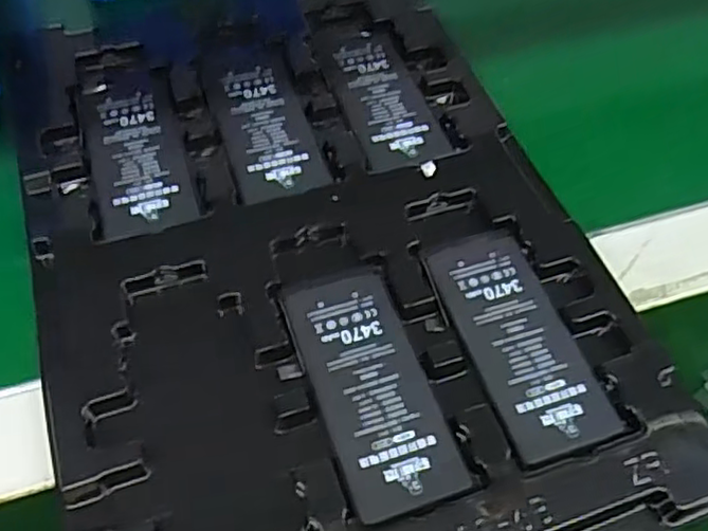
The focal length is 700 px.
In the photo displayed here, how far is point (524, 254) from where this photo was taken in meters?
0.303

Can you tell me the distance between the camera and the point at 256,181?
0.322 meters

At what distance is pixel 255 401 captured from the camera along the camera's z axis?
10.38 inches

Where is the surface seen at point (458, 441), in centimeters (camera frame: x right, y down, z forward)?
(3.8, 6.4, 25.4)

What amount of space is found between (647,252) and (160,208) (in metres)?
0.219

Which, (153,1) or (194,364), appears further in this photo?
(153,1)

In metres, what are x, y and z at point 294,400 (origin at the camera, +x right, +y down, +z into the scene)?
(-0.022, 0.051, 0.262)

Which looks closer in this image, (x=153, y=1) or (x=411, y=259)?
(x=411, y=259)

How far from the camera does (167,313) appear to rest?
28.0 centimetres

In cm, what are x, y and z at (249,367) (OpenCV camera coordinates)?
(-4.1, 4.0, 27.0)

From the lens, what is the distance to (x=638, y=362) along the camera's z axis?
0.903ft

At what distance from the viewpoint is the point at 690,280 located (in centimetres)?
30.6

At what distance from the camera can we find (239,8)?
0.393m

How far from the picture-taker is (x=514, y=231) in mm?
308

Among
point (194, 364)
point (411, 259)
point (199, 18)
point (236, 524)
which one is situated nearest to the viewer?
point (236, 524)

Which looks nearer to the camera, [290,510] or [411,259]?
[290,510]

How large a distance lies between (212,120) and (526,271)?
0.167m

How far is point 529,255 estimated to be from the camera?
0.987 feet

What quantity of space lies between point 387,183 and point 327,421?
11.7cm

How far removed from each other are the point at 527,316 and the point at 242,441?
124 millimetres

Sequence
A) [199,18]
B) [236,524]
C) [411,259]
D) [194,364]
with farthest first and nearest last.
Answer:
1. [199,18]
2. [411,259]
3. [194,364]
4. [236,524]

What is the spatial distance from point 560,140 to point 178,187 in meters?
0.734

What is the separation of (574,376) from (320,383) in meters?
0.099
